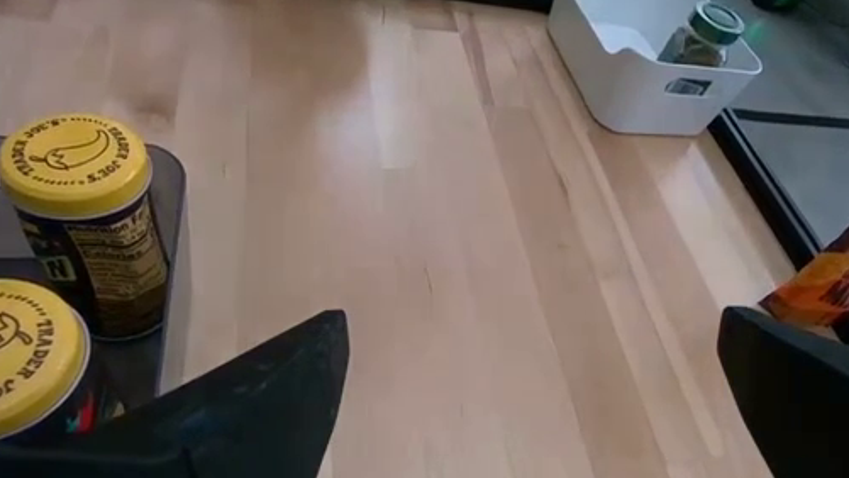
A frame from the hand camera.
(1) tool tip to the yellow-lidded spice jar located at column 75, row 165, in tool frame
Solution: Left 161 mm; up 12 mm; forward 106 mm.
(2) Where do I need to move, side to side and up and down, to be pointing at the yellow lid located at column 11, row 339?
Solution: Left 150 mm; down 28 mm.
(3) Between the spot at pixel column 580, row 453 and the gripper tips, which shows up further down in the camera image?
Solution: The spot at pixel column 580, row 453.
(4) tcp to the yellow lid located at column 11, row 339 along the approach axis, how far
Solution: 47 mm.
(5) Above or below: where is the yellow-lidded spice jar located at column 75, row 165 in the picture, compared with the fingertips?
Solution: Above.
